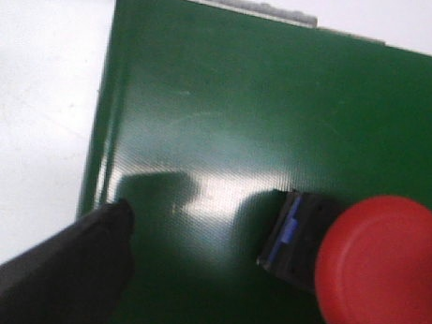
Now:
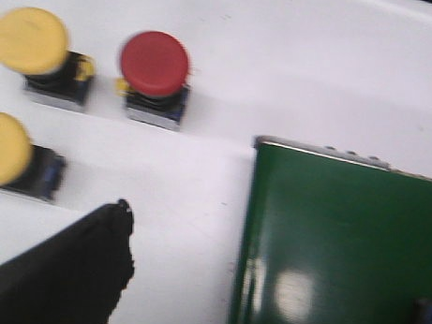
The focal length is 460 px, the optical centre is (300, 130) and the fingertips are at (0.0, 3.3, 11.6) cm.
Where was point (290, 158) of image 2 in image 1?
[166, 8]
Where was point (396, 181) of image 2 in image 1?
[322, 40]
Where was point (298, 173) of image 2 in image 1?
[177, 30]
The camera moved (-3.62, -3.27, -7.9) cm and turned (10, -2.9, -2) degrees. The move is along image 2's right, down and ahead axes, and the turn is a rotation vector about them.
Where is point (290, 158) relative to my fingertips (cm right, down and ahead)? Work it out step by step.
Match in image 1: (166, 8)
Lens distortion: small
Corrected for the turn = (166, 8) rotated by (-10, 2.9, 2) degrees = (197, 88)
Shift in x = 197 - 290 = -93 px
Pixels from centre = 197 - 300 = -103 px
Depth = (focal length * move right - pixels from centre * move ahead) / shift = (460 * (-3.62) - (-103) * (-7.9)) / (-93) = (-1665.2 - 813.7) / (-93) = -2478.9 / (-93) = 26.7 cm
Right of the camera = (x - centre x) * depth / focal length = (290 - 300) * 26.7 / 460 = -0.6 cm
Down from the camera = (y - centre y) * depth / focal length = (158 - 130) * 26.7 / 460 = 1.6 cm
Offset = (right, down, depth) - fingertips = (-0.6, 1.6, 26.7) - (0.0, 3.3, 11.6) = (-0.6, -1.7, 15.1) cm
Between the fingers? no
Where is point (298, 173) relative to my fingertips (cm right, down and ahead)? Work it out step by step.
Match in image 1: (177, 30)
Lens distortion: small
Corrected for the turn = (177, 30) rotated by (-10, 2.9, 2) degrees = (206, 109)
Shift in x = 206 - 298 = -92 px
Pixels from centre = 206 - 300 = -94 px
Depth = (focal length * move right - pixels from centre * move ahead) / shift = (460 * (-3.62) - (-94) * (-7.9)) / (-92) = (-1665.2 - 742.6) / (-92) = -2407.8 / (-92) = 26.2 cm
Right of the camera = (x - centre x) * depth / focal length = (298 - 300) * 26.2 / 460 = -0.1 cm
Down from the camera = (y - centre y) * depth / focal length = (173 - 130) * 26.2 / 460 = 2.4 cm
Offset = (right, down, depth) - fingertips = (-0.1, 2.4, 26.2) - (0.0, 3.3, 11.6) = (-0.1, -0.9, 14.6) cm
Between the fingers? no
